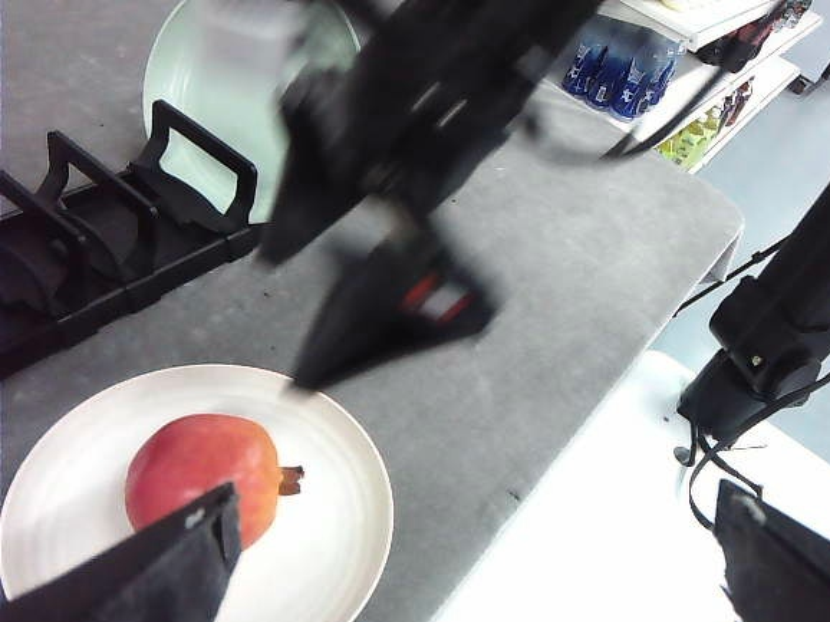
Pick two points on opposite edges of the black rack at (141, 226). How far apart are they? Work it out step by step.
Physical size ≈ 13.1 cm
Edge pixels: (56, 133), (145, 307)
Size in pixels = √((145 − 56)² + (307 − 133)²) = 195 px
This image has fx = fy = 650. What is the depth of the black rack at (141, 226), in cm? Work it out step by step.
Depth = focal length × physical size ÷ size in pixels = 650 × 13.1 ÷ 195 = 43.7 cm
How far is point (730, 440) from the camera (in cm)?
55.3
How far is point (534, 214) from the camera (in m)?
0.721
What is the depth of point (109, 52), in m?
0.670
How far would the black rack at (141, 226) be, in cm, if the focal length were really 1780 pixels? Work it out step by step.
Depth = focal length × physical size ÷ size in pixels = 1780 × 13.1 ÷ 195 = 119.6 cm
